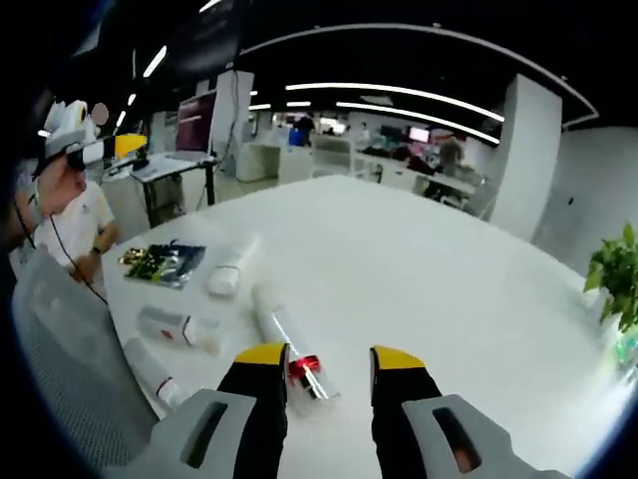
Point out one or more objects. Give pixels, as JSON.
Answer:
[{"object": "red-capped tube", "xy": [294, 350]}]

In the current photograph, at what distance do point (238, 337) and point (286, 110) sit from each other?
5377 millimetres

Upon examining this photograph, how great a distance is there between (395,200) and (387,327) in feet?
2.24

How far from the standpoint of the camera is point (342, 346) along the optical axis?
0.23 meters

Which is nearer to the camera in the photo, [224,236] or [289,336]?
[289,336]

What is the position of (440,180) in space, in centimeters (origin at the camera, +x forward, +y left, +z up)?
(212.2, -126.6, 79.3)

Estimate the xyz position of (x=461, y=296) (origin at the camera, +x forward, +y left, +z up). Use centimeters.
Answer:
(33.9, -24.7, -9.1)

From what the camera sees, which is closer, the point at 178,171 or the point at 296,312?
the point at 296,312

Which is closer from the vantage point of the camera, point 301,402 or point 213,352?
point 301,402

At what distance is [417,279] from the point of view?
0.37 m

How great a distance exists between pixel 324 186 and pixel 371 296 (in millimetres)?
667

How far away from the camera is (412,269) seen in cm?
39.9

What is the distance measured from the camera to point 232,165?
10.720ft

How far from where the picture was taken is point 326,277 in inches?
13.72

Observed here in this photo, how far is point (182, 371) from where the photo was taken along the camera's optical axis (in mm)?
160

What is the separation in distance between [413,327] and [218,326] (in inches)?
9.99

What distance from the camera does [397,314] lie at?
291 mm

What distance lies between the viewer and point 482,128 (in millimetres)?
3472
